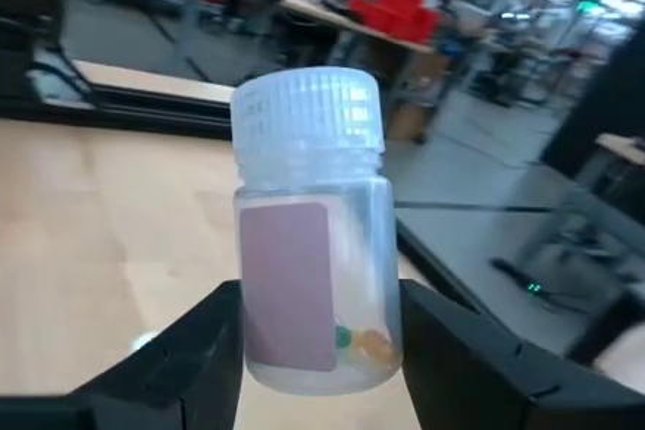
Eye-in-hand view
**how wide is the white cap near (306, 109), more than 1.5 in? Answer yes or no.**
no

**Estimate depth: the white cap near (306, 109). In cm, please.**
9.1 cm

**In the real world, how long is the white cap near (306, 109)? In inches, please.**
1.2 in

